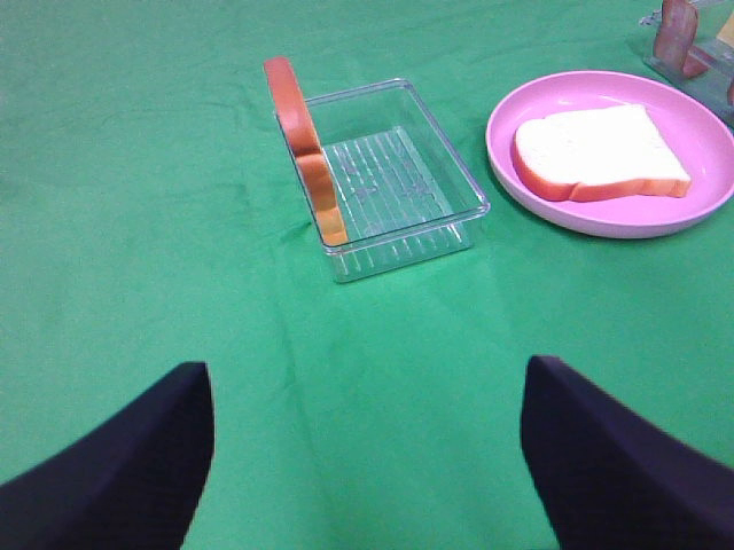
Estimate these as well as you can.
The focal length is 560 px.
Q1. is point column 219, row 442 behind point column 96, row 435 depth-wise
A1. yes

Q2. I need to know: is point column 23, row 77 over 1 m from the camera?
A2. no

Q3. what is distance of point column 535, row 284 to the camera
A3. Roughly 0.438 m from the viewpoint.

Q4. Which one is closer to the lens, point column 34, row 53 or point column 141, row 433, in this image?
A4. Going with point column 141, row 433.

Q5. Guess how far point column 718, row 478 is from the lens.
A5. Estimated at 0.074 m.

